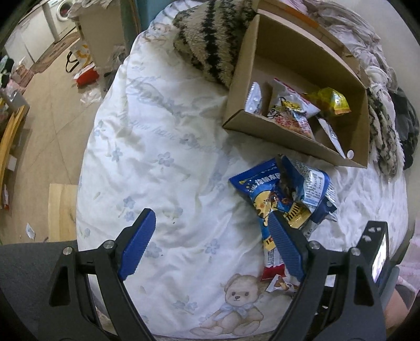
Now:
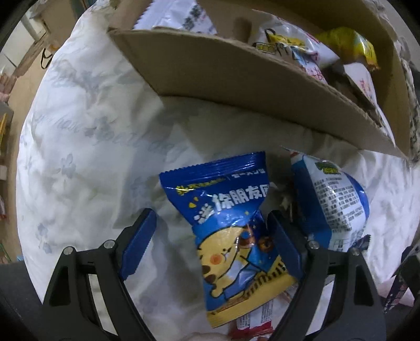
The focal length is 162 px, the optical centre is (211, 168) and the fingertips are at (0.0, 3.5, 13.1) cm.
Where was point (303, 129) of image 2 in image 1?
[296, 152]
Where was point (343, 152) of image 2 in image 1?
[321, 166]
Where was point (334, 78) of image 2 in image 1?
[316, 122]
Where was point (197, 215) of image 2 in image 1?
[250, 190]
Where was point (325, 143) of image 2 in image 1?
[309, 160]
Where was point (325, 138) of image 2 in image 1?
[309, 157]
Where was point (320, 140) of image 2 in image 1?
[306, 158]
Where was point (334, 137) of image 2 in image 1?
[315, 157]
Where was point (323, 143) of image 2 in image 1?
[307, 160]
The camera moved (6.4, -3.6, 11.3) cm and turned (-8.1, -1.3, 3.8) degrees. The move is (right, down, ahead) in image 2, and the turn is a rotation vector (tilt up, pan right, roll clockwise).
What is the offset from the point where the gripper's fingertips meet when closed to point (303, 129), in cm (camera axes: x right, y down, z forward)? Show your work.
Same point in image 1: (296, 152)
Lens distortion: too large to triangulate
Depth ≈ 13.7 cm
Right of the camera ≈ 9.0 cm
Down from the camera ≈ -3.8 cm
Offset = (right, down, depth) - fingertips = (9.0, -3.8, 13.7) - (0.0, 3.5, 13.1) = (9.0, -7.3, 0.6) cm
Is that point where the fingertips would close? no
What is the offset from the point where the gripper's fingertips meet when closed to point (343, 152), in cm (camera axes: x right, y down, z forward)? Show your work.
Same point in image 1: (321, 166)
Lens distortion: too large to triangulate
Depth ≈ 14.6 cm
Right of the camera ≈ 15.9 cm
Down from the camera ≈ -1.9 cm
Offset = (right, down, depth) - fingertips = (15.9, -1.9, 14.6) - (0.0, 3.5, 13.1) = (15.9, -5.4, 1.5) cm
Is that point where the fingertips would close? no
